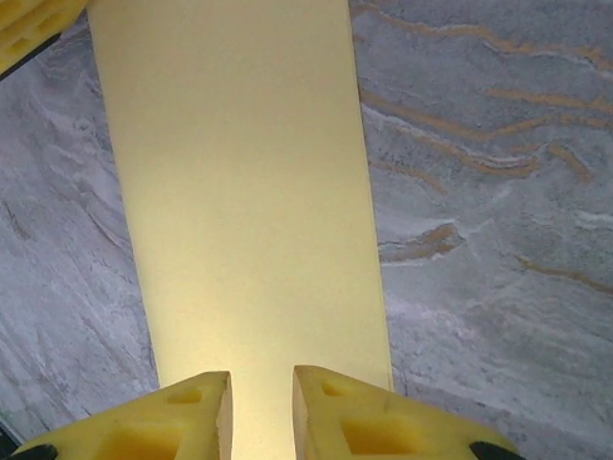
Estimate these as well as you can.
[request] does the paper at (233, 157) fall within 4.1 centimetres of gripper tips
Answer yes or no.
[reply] no
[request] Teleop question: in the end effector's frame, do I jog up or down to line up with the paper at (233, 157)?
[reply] up
